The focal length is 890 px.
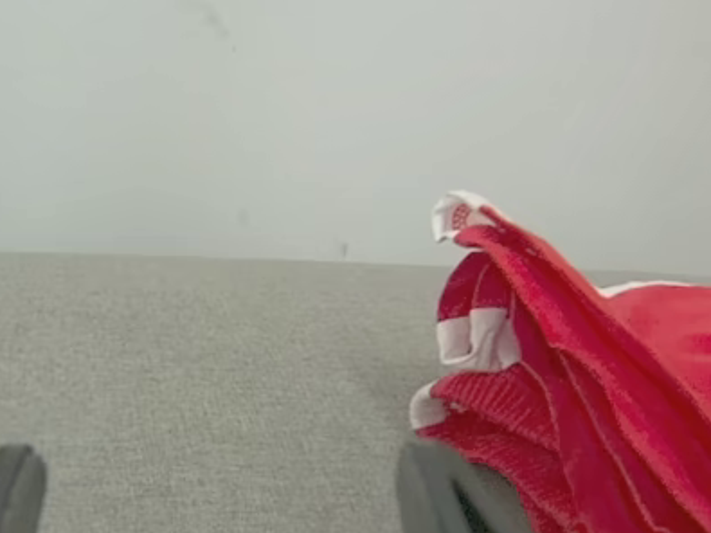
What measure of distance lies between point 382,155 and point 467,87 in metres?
0.08

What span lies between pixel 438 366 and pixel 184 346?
98 millimetres

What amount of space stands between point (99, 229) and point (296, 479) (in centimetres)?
45.7

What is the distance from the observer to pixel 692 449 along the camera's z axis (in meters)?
0.23

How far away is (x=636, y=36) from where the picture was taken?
0.74 metres

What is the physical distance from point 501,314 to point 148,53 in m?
0.44

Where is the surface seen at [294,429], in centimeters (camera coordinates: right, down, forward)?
(-2.1, 5.4, 29.5)

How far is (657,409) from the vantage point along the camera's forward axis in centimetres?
23.5

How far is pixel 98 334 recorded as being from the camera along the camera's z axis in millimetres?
334

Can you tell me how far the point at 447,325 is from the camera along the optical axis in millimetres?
279

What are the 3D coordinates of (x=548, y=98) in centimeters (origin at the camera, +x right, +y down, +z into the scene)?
(14.5, -13.0, 74.5)

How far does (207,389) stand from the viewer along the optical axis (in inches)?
12.11

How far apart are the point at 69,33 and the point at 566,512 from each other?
50.0 cm

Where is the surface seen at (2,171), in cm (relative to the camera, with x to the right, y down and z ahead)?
(-26.2, -7.2, 63.7)

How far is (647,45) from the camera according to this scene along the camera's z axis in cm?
74.9

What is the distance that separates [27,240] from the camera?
66.5 cm

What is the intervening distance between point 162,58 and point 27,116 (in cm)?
10.6

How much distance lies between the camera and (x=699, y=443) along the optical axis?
22.8 cm
